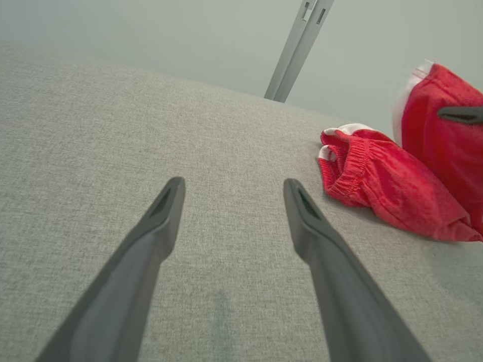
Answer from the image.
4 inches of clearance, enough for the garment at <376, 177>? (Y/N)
Y
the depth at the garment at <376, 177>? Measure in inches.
8.8
